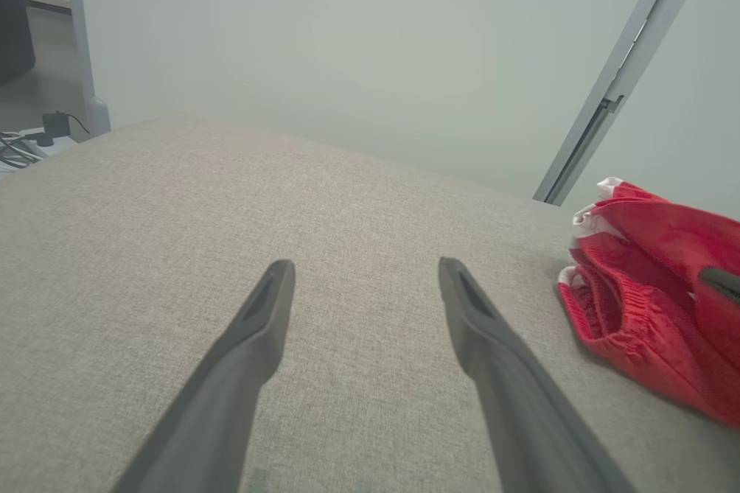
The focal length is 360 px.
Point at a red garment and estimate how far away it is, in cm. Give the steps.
Position in the image: (692, 344)
Edge pixels: (672, 397), (734, 221)
Apparent size = √((734 − 672)² + (397 − 221)²) = 187 px
True size ≈ 11.7 cm
Distance = focal length × true size / apparent size = 360 × 11.7 / 187 = 22.5 cm
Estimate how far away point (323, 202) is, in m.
0.335
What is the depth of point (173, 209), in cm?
28.1
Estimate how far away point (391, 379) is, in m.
0.204
